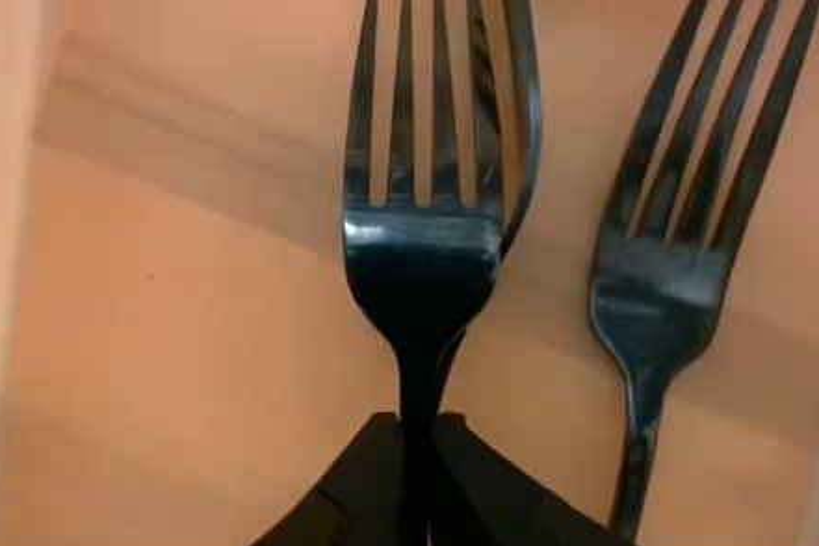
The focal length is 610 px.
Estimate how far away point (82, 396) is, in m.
0.129
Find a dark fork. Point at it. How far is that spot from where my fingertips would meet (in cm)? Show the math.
Where the fingertips would meet: at (410, 439), depth ~ 10.9 cm
Dark fork: at (658, 277), depth ~ 11.1 cm
Forward = object depth - fingertip depth = 11.1 - 10.9 = 0.2 cm
Right of the fingertips ~ 4.6 cm
Down from the fingertips ~ -2.9 cm
Straight-line distance = sqrt(forward**2 + right**2 + down**2) = sqrt(0.2**2 + 4.6**2 + (-2.9)**2) = 5.4 cm
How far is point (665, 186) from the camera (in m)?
0.111
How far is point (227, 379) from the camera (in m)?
0.126
